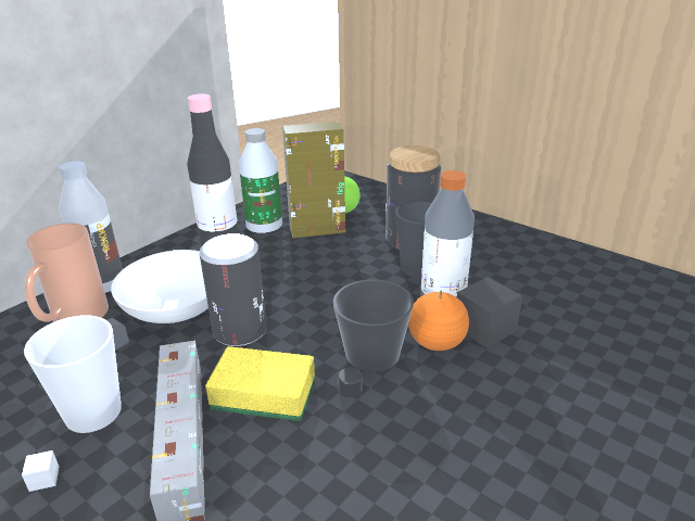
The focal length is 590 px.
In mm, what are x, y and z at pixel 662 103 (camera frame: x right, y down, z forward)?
(440, -219, 818)

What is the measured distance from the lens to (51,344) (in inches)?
23.17

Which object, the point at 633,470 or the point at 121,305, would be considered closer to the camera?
the point at 633,470

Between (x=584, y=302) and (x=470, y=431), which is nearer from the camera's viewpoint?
(x=470, y=431)

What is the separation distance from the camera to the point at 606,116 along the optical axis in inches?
34.39

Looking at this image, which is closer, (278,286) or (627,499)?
(627,499)

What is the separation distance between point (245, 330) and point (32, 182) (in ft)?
1.905

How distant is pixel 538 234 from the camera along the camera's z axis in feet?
3.042

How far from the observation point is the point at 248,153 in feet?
2.927

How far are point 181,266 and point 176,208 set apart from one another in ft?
1.629

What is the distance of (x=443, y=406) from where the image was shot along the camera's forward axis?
61.4cm

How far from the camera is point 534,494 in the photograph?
0.521 m

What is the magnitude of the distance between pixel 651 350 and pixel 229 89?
98.3 centimetres

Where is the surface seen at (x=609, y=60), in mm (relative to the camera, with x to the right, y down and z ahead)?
(375, -286, 839)

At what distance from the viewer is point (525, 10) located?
88.5 centimetres

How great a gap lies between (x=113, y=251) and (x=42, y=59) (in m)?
0.407

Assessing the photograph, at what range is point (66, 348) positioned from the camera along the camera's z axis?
0.602 metres

